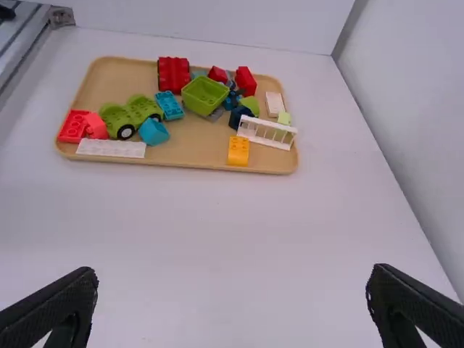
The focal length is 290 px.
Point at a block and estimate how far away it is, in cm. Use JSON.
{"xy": [239, 145], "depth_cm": 45.8}
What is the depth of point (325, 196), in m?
0.449
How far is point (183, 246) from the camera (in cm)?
36.2
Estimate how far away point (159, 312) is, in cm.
31.0
